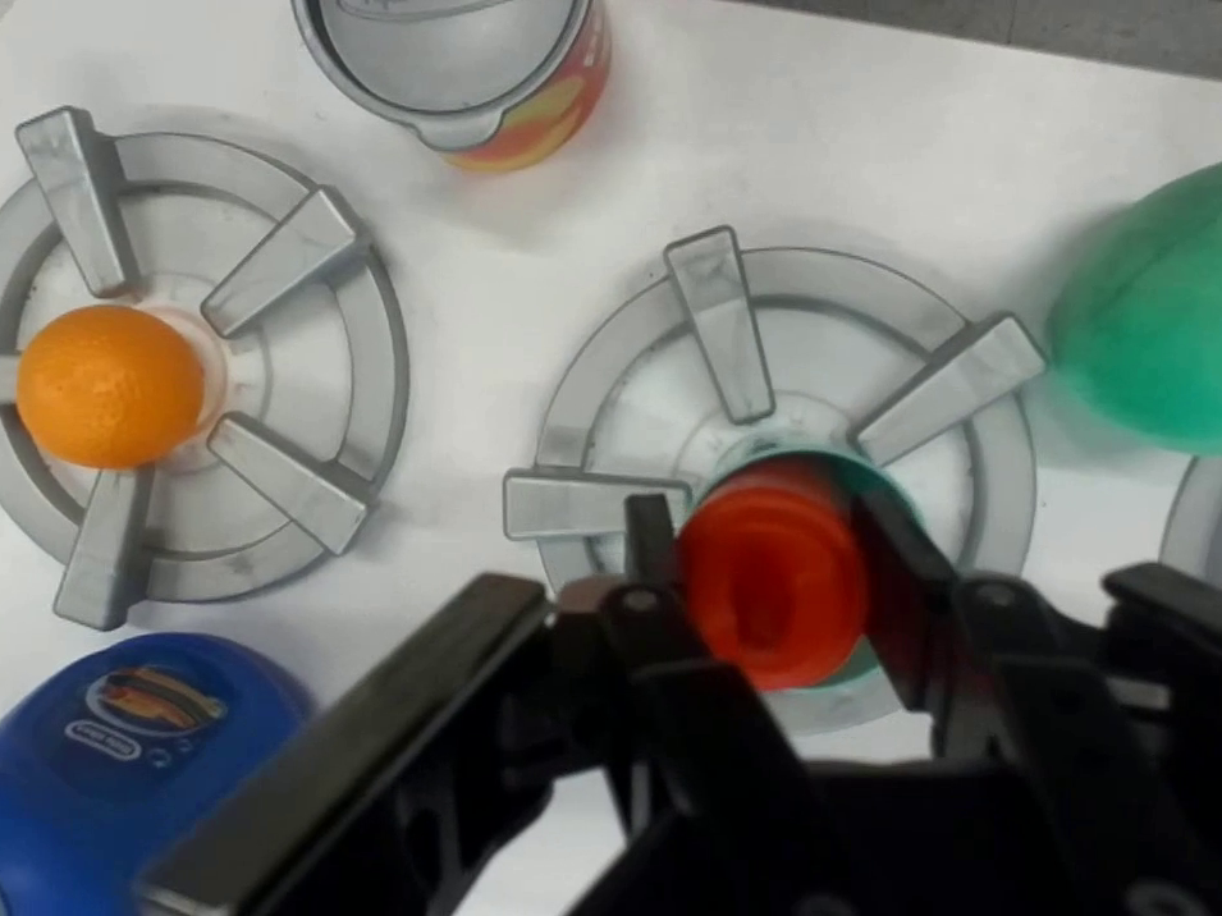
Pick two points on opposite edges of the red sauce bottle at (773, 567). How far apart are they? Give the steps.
Real size ≈ 3.7 cm
Endpoints: (760, 481), (792, 687)
Apparent size = √((792 − 760)² + (687 − 481)²) = 208 px
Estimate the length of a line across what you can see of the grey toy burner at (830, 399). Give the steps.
Real size ≈ 11.9 cm
Endpoints: (550, 409), (1014, 394)
Apparent size = √((1014 − 550)² + (409 − 394)²) = 464 px
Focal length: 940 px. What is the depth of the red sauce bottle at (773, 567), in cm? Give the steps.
Depth = focal length × real size ÷ apparent size = 940 × 3.7 ÷ 208 = 16.7 cm
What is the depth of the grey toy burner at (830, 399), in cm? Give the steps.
Depth = focal length × real size ÷ apparent size = 940 × 11.9 ÷ 464 = 24.1 cm
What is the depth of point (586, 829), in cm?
28.8
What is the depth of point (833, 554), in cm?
16.3
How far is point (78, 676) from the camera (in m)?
0.24
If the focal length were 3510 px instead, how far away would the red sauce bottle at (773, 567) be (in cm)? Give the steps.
Depth = focal length × real size ÷ apparent size = 3510 × 3.7 ÷ 208 = 62.4 cm
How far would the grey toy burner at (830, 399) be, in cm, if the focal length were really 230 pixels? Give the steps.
Depth = focal length × real size ÷ apparent size = 230 × 11.9 ÷ 464 = 5.9 cm
